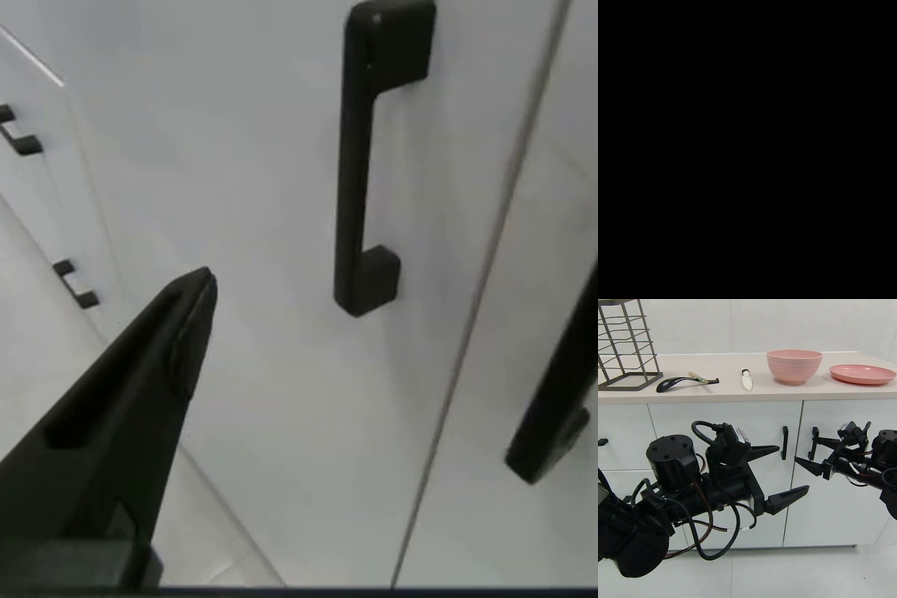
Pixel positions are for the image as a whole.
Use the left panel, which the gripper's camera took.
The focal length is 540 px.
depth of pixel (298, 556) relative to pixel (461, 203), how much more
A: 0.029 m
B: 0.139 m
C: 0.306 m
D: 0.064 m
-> C
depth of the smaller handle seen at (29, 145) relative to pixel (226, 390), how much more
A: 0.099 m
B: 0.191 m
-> B
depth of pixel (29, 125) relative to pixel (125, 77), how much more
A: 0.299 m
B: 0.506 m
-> A
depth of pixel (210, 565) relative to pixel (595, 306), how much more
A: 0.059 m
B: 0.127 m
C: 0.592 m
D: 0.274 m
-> C
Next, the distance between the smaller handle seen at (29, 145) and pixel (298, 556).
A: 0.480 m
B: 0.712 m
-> A
